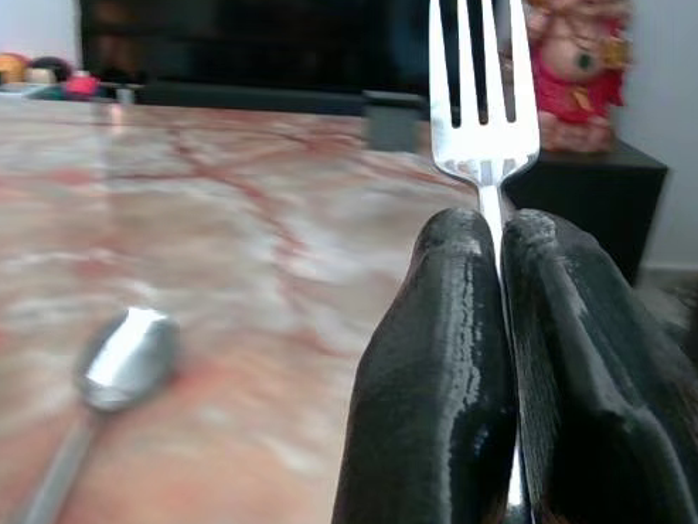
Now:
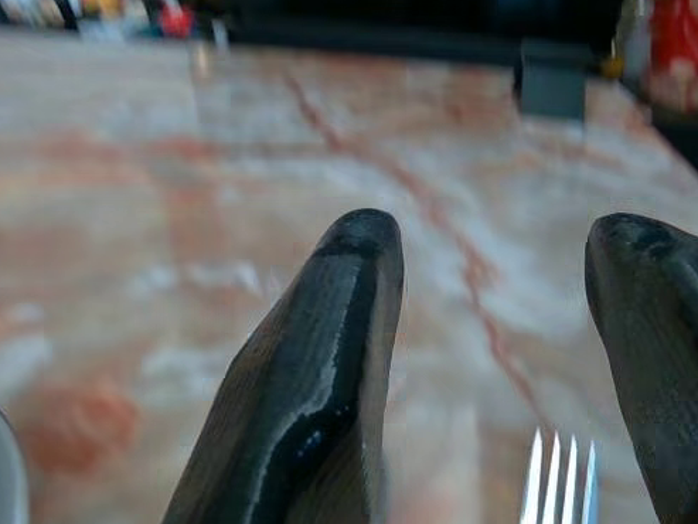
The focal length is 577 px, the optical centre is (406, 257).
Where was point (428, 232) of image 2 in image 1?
[258, 225]
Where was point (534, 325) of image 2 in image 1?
[320, 275]
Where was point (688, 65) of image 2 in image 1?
[549, 112]
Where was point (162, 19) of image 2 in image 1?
[66, 84]
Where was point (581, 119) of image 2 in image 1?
[411, 147]
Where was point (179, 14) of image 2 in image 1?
[83, 80]
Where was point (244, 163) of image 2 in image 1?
[116, 185]
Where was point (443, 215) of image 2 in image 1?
[274, 214]
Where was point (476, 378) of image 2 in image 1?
[264, 305]
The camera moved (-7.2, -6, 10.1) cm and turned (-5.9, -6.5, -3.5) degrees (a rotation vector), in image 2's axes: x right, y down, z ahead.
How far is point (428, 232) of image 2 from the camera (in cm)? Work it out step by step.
Same point in image 1: (258, 225)
Lens distortion: small
Without the rotation = (258, 225) rotated by (5.9, 6.5, 3.5) degrees = (329, 159)
Shift in x = 329 - 428 = -99 px
Pixels from centre = 329 - 406 = -77 px
Depth = (focal length * move right - pixels from centre * move ahead) / shift = (577 * (-7.2) - (-77) * 10.1) / (-99) = (-4154.4 - (-777.7)) / (-99) = -3376.7 / (-99) = 34.1 cm
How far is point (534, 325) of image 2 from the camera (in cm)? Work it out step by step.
Same point in image 1: (320, 275)
Lens distortion: small
Without the rotation = (320, 275) rotated by (5.9, 6.5, 3.5) degrees = (387, 212)
Shift in x = 387 - 534 = -147 px
Pixels from centre = 387 - 406 = -19 px
Depth = (focal length * move right - pixels from centre * move ahead) / shift = (577 * (-7.2) - (-19) * 10.1) / (-147) = (-4154.4 - (-191.9)) / (-147) = -3962.5 / (-147) = 27.0 cm
